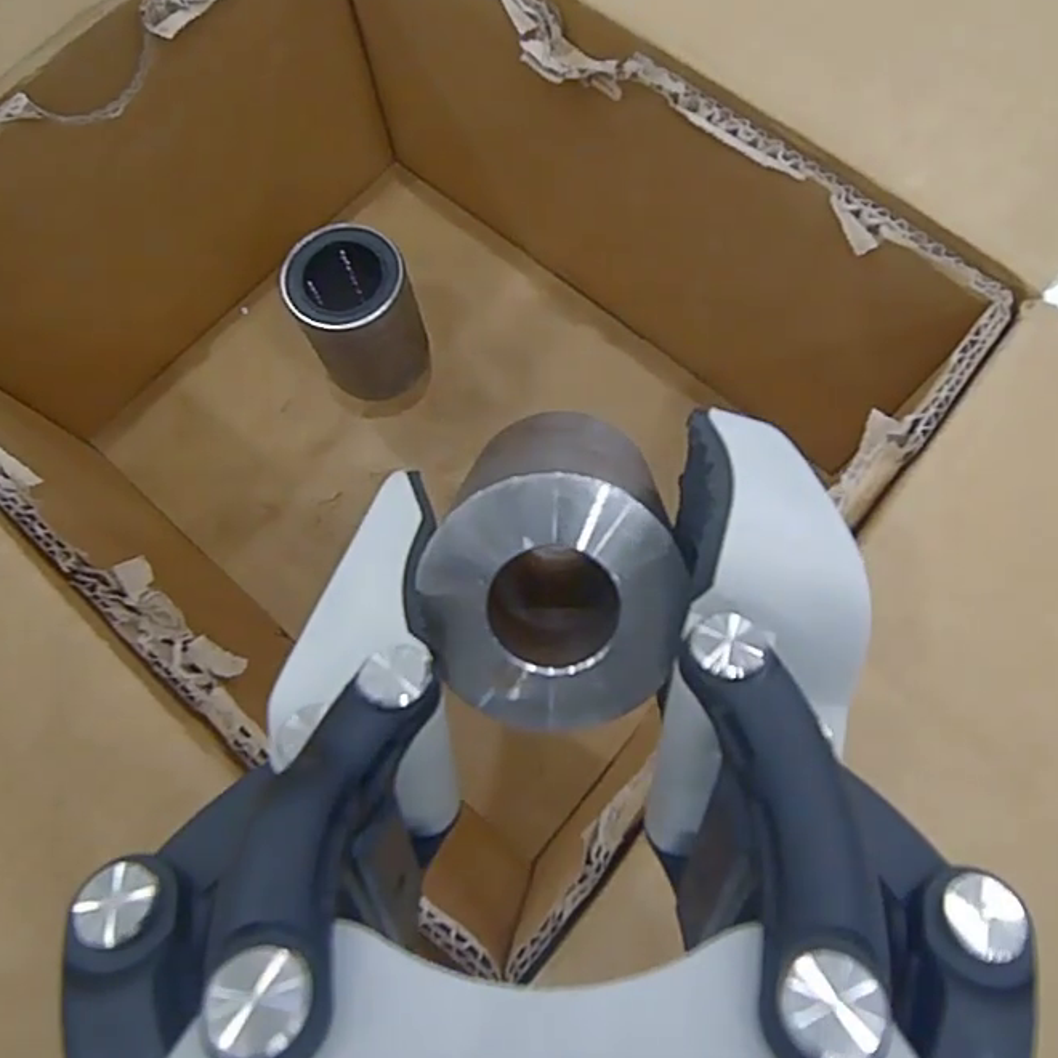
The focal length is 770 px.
The width of the cylinder at [345, 290] is 4.6 cm.
From one end to the other, the cylinder at [345, 290] is roughly 7.9 cm.
From where the picture was taken, the cardboard box is about 24.2 cm away.
